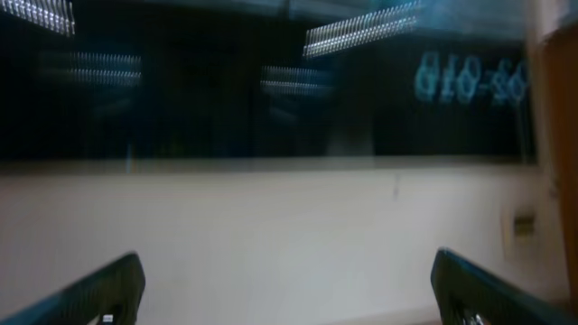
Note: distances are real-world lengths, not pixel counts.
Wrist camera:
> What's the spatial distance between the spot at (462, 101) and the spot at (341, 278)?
600mm
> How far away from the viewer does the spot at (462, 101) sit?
832mm
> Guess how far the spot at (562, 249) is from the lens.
890mm
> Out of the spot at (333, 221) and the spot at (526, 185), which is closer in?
the spot at (333, 221)
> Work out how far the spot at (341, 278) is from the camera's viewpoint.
689mm
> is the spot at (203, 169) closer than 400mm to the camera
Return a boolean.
false
